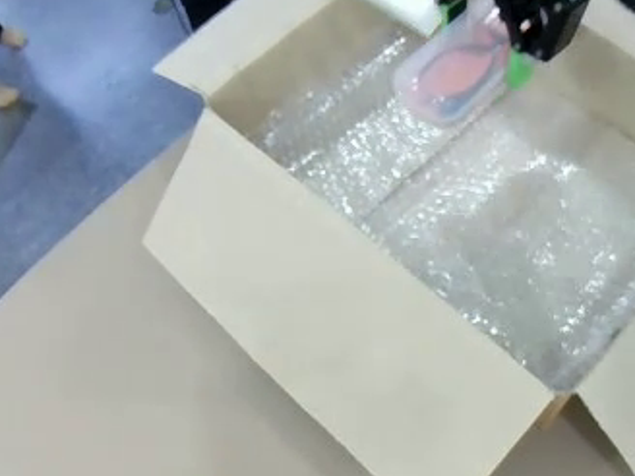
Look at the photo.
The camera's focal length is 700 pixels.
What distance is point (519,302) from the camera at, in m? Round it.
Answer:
0.52 m from the camera.
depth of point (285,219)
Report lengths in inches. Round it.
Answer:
It's 20 in away.
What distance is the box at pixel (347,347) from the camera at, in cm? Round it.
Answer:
Looks like 47 cm.
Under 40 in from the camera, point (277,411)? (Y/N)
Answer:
Y.
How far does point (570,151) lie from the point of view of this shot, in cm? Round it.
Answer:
Point (570,151) sits about 57 cm away.
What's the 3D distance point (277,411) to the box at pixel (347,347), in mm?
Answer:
Around 95 mm, point to point.
